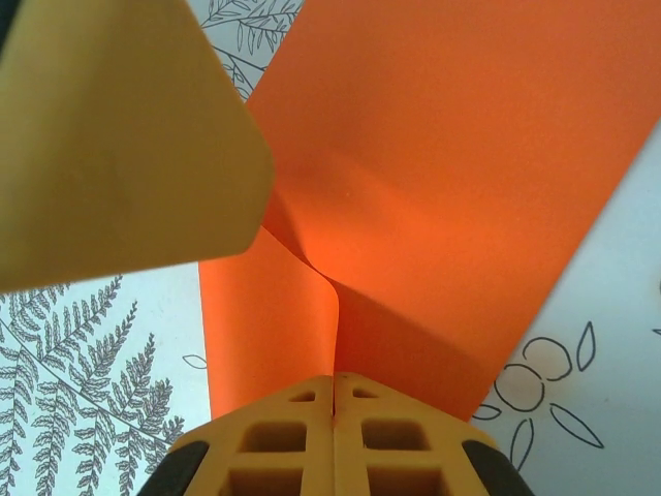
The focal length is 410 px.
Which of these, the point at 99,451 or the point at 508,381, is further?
the point at 99,451

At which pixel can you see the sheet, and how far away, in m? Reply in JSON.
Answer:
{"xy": [453, 176], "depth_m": 0.096}

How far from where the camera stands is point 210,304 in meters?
0.115

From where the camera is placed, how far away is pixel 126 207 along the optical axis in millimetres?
39

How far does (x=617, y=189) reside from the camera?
3.23 inches

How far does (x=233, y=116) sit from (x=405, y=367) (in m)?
0.066

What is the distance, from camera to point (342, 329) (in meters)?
0.099

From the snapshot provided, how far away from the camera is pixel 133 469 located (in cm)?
11.7

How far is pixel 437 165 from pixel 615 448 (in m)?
0.067

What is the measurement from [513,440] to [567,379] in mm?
16

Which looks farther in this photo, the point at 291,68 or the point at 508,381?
the point at 291,68

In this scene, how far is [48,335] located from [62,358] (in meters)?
0.012

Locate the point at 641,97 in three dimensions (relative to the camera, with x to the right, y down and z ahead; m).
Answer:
(0.064, -0.031, 0.083)

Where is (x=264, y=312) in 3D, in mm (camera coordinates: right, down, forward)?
(-18, 17, 108)

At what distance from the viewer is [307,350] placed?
10.2 cm

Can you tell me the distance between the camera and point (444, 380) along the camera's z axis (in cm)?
8.8

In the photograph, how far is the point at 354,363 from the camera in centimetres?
9.6

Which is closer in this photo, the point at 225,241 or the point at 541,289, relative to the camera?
the point at 225,241
